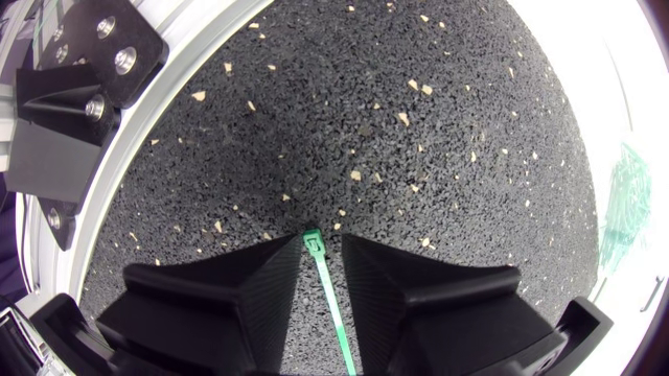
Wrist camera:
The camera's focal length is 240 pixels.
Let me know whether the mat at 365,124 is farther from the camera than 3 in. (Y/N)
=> Y.
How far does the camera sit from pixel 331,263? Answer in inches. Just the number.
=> 4.8
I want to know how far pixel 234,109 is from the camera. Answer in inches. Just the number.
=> 4.3
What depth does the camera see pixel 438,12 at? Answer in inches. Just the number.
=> 4.4
